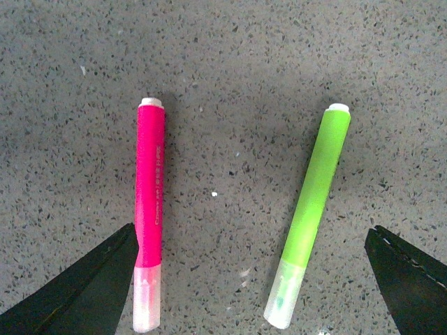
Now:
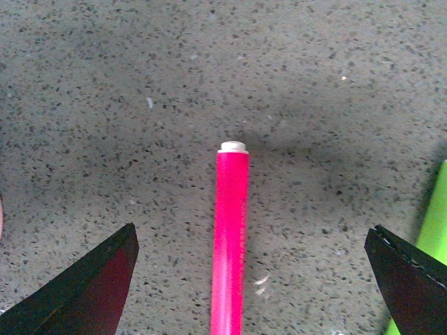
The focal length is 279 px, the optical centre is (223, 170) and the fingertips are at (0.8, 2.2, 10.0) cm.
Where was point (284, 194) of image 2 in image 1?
[196, 143]
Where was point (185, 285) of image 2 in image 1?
[114, 223]
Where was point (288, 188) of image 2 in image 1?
[199, 137]
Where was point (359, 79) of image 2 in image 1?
[257, 47]
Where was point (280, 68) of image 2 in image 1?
[192, 40]
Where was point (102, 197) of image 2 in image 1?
[41, 151]
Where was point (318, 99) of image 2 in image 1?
[224, 64]
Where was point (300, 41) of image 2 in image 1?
[209, 18]
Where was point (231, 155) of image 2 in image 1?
[148, 108]
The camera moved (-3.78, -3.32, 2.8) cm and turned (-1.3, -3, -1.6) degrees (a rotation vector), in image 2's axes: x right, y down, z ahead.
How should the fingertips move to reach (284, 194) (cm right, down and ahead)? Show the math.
Same point in image 1: (196, 143)
Lens distortion: small
Without the rotation = (196, 143) rotated by (1.3, 3, 1.6) degrees = (211, 136)
Shift in x = 211 − 284 = -73 px
Pixels from centre = 211 − 223 = -12 px
Depth = (focal length × move right − pixels from centre × move ahead) ÷ shift = (279 × (-3.78) − (-12) × 2.8) ÷ (-73) = (-1054.62 − (-33.6)) ÷ (-73) = -1021.02 ÷ (-73) = 14.0 cm
Right of the camera = (x − centre x) × depth ÷ focal length = (284 − 223) × 14.0 ÷ 279 = 3.1 cm
Down from the camera = (y − centre y) × depth ÷ focal length = (194 − 170) × 14.0 ÷ 279 = 1.2 cm
Offset = (right, down, depth) − fingertips = (3.1, 1.2, 14.0) − (0.8, 2.2, 10.0) = (2.3, -1.0, 4.0) cm
Between the fingers? no
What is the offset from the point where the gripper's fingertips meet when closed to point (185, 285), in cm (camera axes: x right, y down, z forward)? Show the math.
Same point in image 1: (114, 223)
Lens distortion: small
Without the rotation = (114, 223) rotated by (1.3, 3, 1.6) degrees = (130, 213)
Shift in y = 213 − 285 = -72 px
Pixels from centre = 213 − 170 = 43 px
Depth = (focal length × move down − pixels from centre × move ahead) ÷ shift = (279 × (-3.32) − 43 × 2.8) ÷ (-72) = (-926.28 − 120.4) ÷ (-72) = -1046.68 ÷ (-72) = 14.5 cm
Right of the camera = (x − centre x) × depth ÷ focal length = (185 − 223) × 14.5 ÷ 279 = -2.0 cm
Down from the camera = (y − centre y) × depth ÷ focal length = (285 − 170) × 14.5 ÷ 279 = 6.0 cm
Offset = (right, down, depth) − fingertips = (-2.0, 6.0, 14.5) − (0.8, 2.2, 10.0) = (-2.8, 3.8, 4.5) cm
Between the fingers? no
